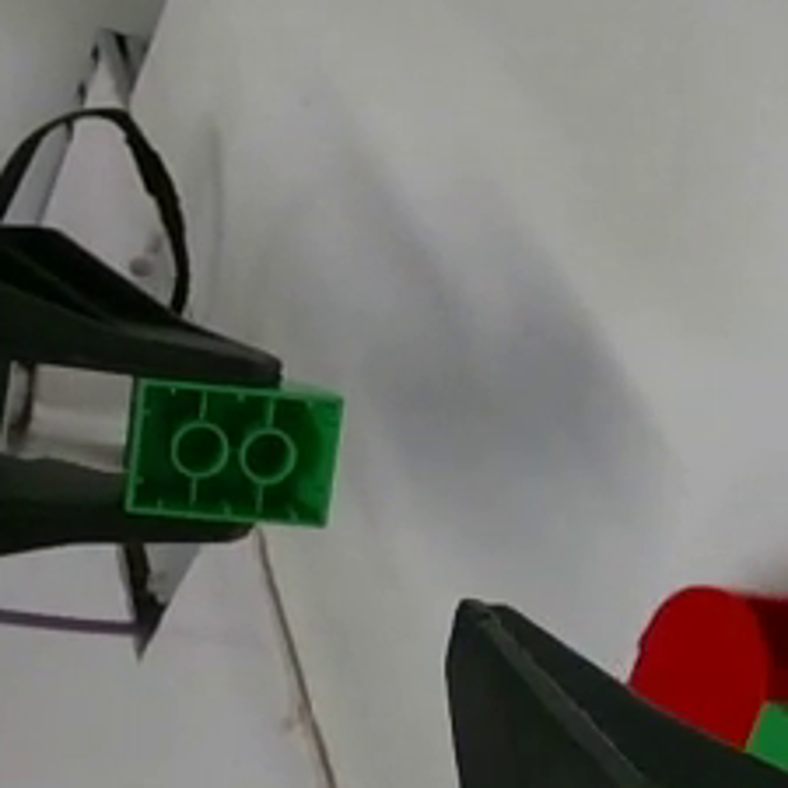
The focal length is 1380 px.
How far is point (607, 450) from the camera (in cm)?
39.7
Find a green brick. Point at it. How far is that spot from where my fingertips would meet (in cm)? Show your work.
Where the fingertips would meet: at (171, 634), depth: about 14.9 cm
Green brick: at (215, 453), depth: about 31.5 cm
Forward = object depth - fingertip depth = 31.5 - 14.9 = 16.6 cm
Right of the fingertips: about 0.7 cm
Down from the fingertips: about -1.7 cm
Straight-line distance = sqrt(forward^2 + right^2 + down^2) = sqrt(16.6^2 + 0.7^2 + (-1.7)^2) = 16.7 cm
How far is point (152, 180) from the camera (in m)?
0.698
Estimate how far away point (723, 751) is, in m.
0.099
